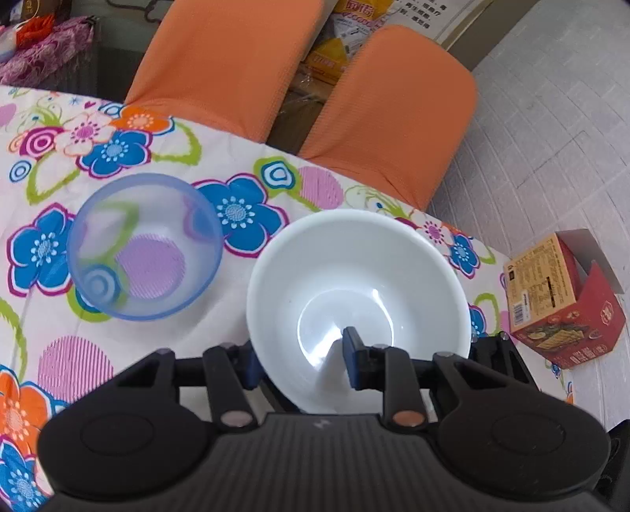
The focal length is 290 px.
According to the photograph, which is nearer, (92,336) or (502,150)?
(92,336)

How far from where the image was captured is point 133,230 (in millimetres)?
184

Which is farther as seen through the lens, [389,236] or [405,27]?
[405,27]

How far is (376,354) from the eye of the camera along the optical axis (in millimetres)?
97

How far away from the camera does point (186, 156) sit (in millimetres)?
235

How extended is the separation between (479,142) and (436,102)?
284 mm

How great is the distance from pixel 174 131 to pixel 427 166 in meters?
0.654

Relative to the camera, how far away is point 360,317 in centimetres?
15.7

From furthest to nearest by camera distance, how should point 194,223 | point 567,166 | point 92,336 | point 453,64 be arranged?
point 453,64 > point 567,166 > point 194,223 > point 92,336

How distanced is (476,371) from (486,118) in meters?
0.996

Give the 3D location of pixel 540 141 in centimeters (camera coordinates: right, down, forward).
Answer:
(56.5, -31.6, 56.9)

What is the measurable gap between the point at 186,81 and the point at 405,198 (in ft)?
2.112

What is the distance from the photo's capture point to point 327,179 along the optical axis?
1.002ft

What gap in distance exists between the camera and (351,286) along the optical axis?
161 millimetres

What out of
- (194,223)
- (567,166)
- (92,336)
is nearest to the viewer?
(92,336)

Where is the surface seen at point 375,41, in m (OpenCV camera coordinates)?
(0.112, -0.498, 0.519)

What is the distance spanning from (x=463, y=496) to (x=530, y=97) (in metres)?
0.967

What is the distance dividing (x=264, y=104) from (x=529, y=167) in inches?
26.37

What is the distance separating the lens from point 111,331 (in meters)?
0.148

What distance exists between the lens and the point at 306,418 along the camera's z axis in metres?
0.059

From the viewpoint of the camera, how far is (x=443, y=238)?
0.356m

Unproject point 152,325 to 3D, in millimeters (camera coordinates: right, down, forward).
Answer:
(-112, 42, 164)

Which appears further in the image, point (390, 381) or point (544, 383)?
point (544, 383)
